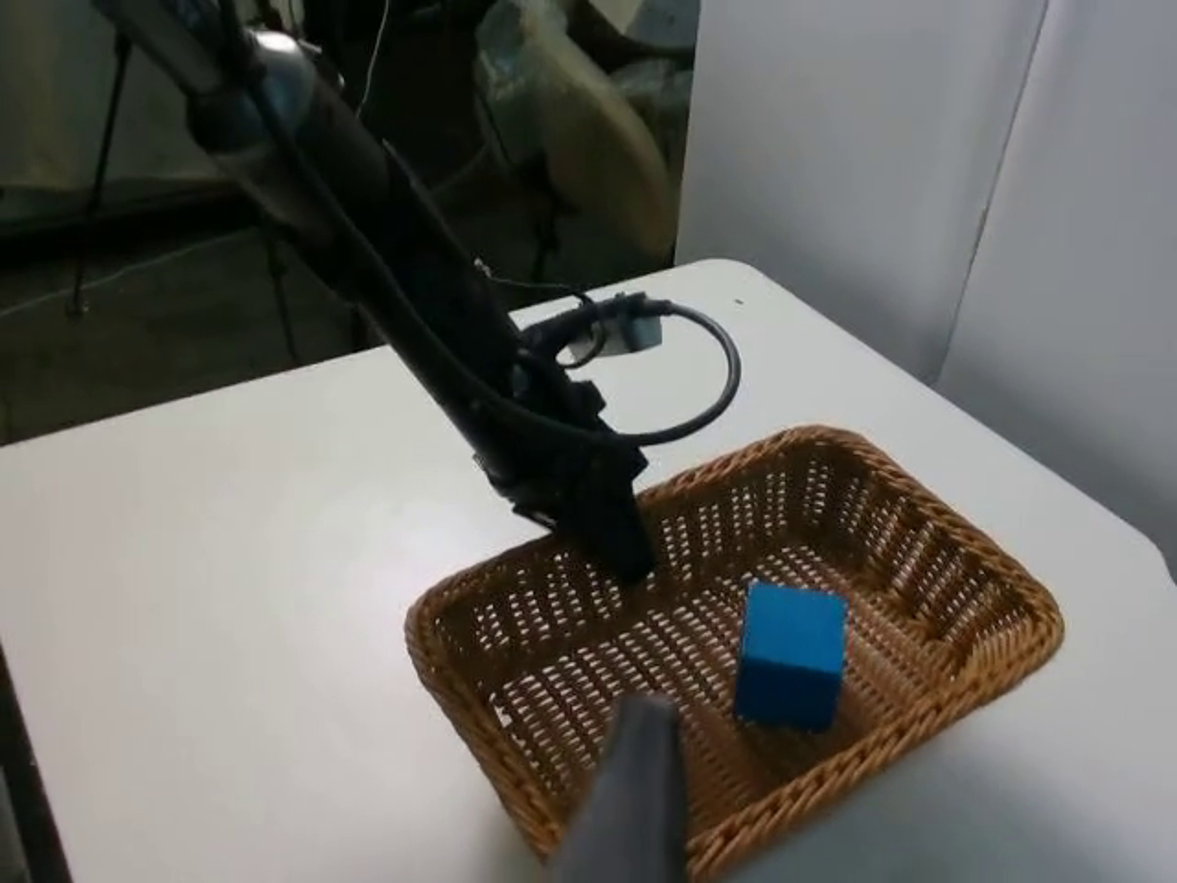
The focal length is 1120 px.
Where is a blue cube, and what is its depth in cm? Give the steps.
Pixel: (795, 626)
Endpoints: (783, 724), (800, 589)
Size in the image = √((800 - 783)² + (724 - 589)²) = 136 px
Actual size ≈ 7.6 cm
Distance = focal length × actual size / size in the image = 1120 × 7.6 / 136 = 62.6 cm
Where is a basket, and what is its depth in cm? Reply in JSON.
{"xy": [528, 642], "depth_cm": 64.8}
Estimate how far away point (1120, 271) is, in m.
0.82
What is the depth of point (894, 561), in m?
0.68
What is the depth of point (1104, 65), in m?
0.78
